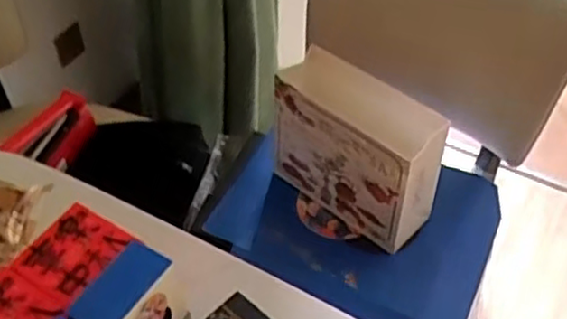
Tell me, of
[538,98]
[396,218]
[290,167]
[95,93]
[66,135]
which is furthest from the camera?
[95,93]

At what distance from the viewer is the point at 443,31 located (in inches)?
52.44

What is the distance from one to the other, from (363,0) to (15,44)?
69.5 cm

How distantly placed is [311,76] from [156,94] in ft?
2.601

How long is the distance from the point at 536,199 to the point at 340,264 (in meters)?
0.784

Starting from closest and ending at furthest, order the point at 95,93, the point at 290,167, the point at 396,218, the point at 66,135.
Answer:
1. the point at 396,218
2. the point at 290,167
3. the point at 66,135
4. the point at 95,93

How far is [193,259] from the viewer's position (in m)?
0.769

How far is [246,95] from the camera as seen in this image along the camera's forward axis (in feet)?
5.226

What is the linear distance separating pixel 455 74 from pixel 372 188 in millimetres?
536

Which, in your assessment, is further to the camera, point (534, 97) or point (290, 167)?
point (534, 97)

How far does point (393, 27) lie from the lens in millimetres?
1331

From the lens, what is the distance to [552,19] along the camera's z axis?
1.302 m

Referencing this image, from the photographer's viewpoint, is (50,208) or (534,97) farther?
(534,97)

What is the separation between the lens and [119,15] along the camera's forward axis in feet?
5.601

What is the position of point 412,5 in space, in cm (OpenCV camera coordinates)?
(23.6, -28.2, 126.9)

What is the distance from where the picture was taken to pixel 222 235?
1.086 metres

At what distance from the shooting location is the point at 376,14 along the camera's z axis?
131.4 cm

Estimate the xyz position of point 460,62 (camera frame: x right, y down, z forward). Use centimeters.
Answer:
(36.2, -19.8, 142.2)

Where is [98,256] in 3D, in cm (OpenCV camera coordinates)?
(-16.2, 8.5, 58.9)

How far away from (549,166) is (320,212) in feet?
3.212

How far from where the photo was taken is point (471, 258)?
1057 mm

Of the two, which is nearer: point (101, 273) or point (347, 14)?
point (101, 273)

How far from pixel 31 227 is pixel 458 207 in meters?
0.671
